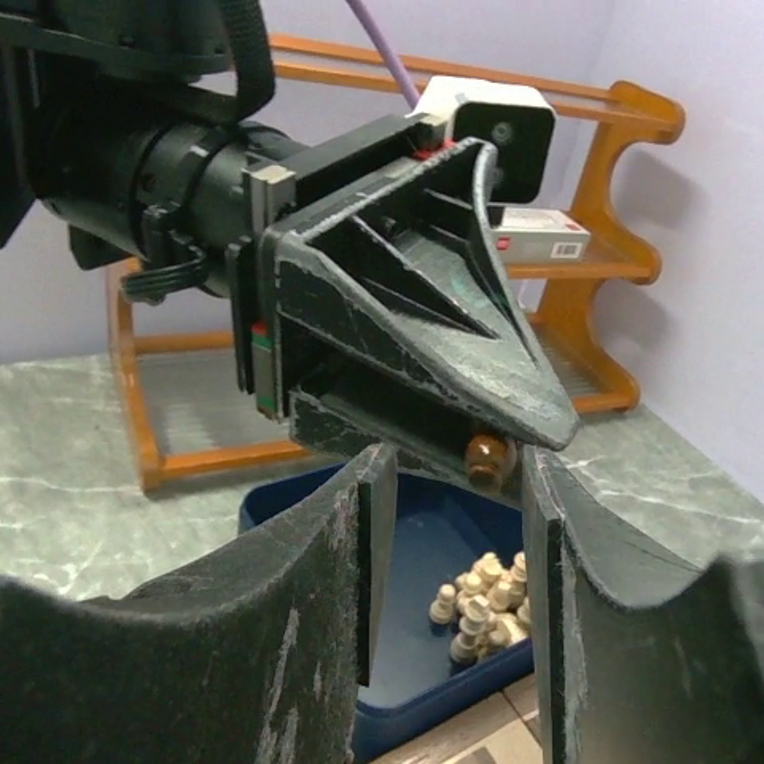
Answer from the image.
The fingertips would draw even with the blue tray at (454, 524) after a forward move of 0.19 metres.
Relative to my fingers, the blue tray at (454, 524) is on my left.
